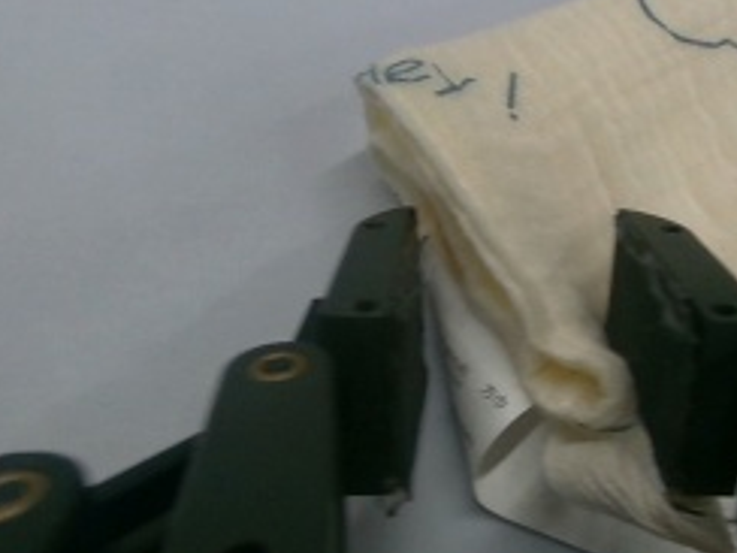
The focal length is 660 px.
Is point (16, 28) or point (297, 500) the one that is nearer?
point (297, 500)

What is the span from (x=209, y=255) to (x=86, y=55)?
2.02 inches

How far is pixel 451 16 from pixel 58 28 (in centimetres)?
7.9

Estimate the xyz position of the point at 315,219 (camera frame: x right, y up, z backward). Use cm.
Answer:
(-0.9, 1.0, -12.1)

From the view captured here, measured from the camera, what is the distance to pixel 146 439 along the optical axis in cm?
10.3

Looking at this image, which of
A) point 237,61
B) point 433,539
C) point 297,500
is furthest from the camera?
point 237,61

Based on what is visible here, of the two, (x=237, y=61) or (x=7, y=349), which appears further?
(x=237, y=61)

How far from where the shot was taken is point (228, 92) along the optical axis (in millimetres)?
134

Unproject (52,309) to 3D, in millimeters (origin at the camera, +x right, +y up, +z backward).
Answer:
(-49, -5, -113)

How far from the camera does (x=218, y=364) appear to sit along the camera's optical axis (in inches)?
4.27

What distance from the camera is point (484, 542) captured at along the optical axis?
97 millimetres

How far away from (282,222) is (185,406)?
0.116ft

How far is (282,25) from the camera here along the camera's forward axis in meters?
0.142

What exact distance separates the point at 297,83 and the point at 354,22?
0.021 metres

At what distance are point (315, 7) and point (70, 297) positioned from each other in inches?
3.05

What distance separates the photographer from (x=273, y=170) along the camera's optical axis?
0.411 feet

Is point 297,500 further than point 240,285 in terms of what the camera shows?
No

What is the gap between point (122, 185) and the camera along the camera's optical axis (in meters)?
0.123

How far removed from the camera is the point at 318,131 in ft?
0.425

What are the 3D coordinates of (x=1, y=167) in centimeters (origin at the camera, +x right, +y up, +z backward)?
(-6.2, 1.9, -12.4)

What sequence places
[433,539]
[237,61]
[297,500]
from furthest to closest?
[237,61]
[433,539]
[297,500]

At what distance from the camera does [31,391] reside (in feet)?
0.349

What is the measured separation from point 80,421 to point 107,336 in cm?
1.4
